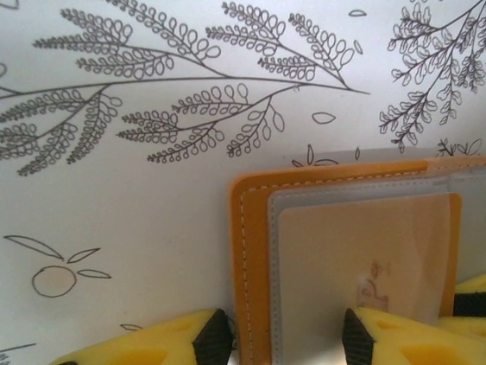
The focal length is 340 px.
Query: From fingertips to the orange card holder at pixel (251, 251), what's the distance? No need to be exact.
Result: 24 millimeters.
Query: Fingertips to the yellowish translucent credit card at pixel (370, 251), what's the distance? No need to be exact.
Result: 31 millimeters.
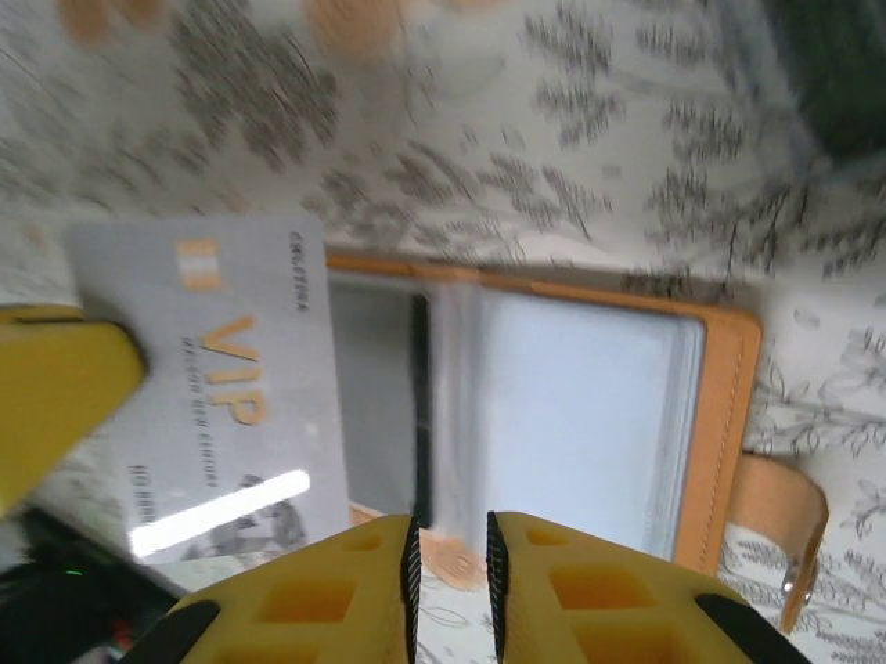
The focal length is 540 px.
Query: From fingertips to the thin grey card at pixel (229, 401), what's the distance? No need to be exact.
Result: 64 millimeters.
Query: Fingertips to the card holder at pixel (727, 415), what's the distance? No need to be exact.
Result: 81 millimeters.
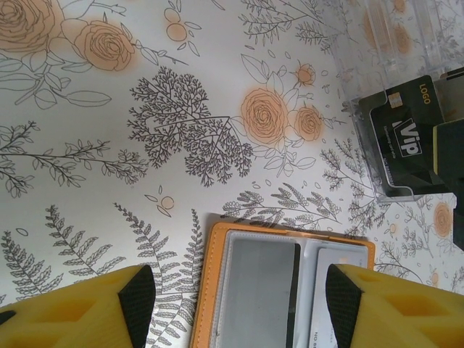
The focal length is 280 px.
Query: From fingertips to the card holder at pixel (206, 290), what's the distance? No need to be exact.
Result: 78 millimeters.
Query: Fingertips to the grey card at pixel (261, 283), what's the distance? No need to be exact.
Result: 91 millimeters.
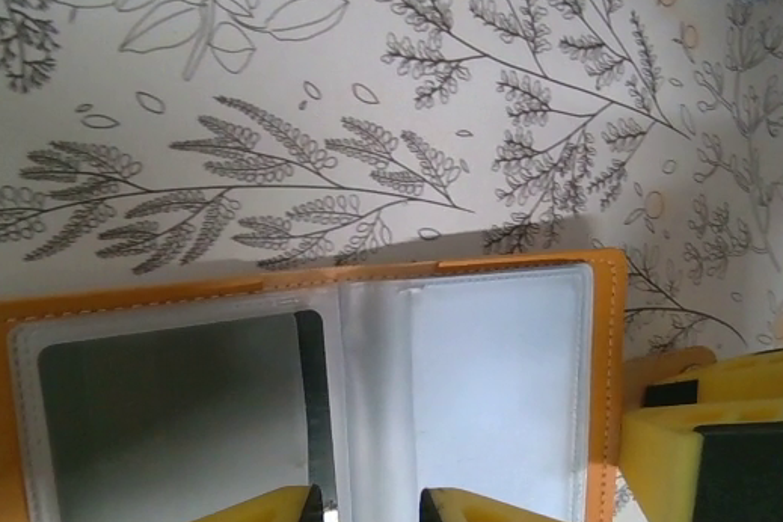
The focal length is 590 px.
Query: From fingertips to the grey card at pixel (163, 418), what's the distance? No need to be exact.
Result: 49 millimeters.
